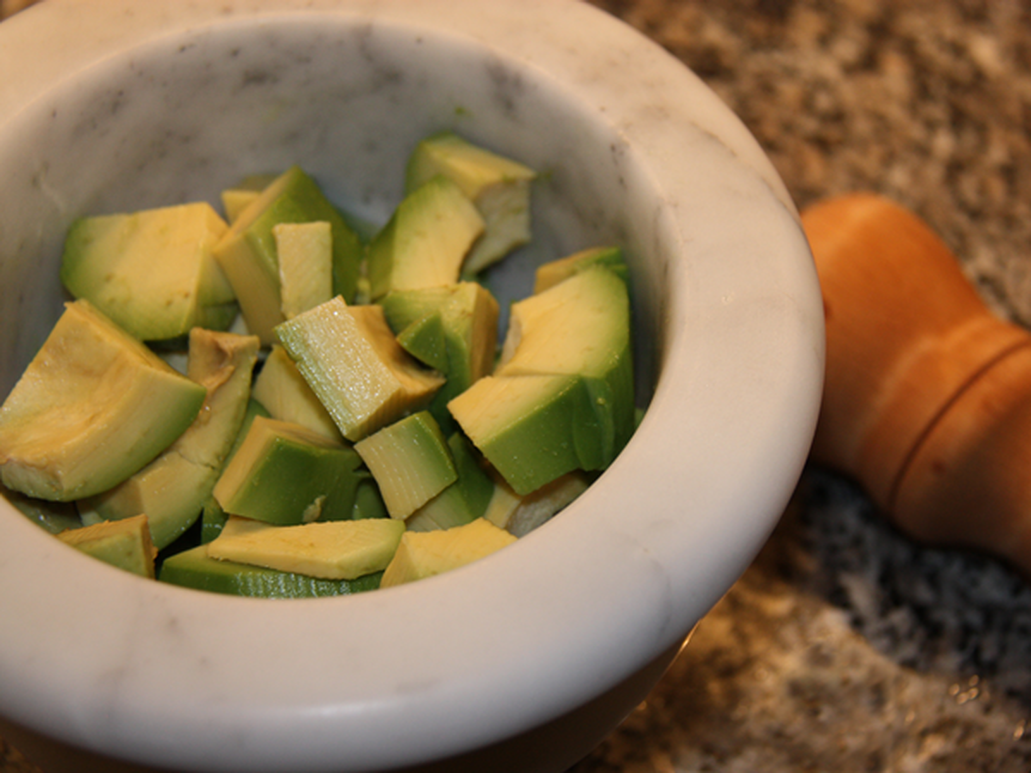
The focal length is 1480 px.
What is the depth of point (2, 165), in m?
0.216
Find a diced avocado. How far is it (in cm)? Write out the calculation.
Location: (253, 578)
Opposite edges: (162, 569), (378, 586)
Size in pixels = √((378 − 162)² + (586 − 569)²) = 217 px
True size ≈ 3.0 cm
Distance from the camera = focal length × true size / size in pixels = 1480 × 3.0 / 217 = 20.5 cm
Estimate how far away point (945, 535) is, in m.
0.276
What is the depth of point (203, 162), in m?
0.248
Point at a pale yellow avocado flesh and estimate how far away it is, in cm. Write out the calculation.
Location: (193, 447)
Opposite edges: (152, 536), (251, 335)
Size in pixels = √((251 − 152)² + (536 − 335)²) = 224 px
True size ≈ 3.3 cm
Distance from the camera = focal length × true size / size in pixels = 1480 × 3.3 / 224 = 21.8 cm
